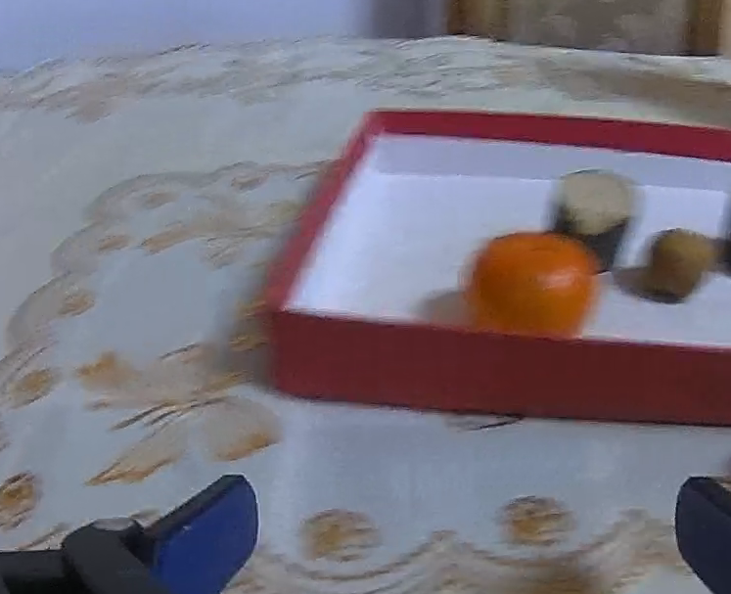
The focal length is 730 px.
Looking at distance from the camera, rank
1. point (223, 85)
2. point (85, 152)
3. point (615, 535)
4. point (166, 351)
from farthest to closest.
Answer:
point (223, 85) > point (85, 152) > point (166, 351) > point (615, 535)

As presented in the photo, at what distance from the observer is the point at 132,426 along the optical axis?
8.72 inches

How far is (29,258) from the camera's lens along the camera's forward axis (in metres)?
0.32

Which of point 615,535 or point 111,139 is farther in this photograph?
point 111,139

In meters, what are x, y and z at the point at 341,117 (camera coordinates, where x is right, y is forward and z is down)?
(-0.017, 0.456, -0.113)

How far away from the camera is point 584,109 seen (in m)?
0.48

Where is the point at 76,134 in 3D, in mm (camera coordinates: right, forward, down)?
(-200, 466, -110)

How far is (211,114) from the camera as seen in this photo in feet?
1.57

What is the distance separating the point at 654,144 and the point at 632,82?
0.732ft

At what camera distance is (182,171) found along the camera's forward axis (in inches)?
15.69

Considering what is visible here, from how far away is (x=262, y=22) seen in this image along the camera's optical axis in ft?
3.01

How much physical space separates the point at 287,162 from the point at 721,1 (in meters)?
0.81

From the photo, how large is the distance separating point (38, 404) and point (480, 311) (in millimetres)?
154

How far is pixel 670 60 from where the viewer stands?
0.61m

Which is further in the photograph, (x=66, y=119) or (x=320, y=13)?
(x=320, y=13)

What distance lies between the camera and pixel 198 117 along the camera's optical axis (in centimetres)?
47.4

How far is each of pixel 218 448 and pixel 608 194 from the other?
175 millimetres

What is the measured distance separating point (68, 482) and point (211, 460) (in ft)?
0.15

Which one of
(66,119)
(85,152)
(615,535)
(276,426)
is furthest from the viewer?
(66,119)

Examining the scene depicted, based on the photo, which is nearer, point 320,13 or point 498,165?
point 498,165

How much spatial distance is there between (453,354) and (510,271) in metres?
0.04

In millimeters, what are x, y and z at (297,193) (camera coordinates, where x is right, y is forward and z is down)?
(-34, 364, -52)

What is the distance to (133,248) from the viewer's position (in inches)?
12.71
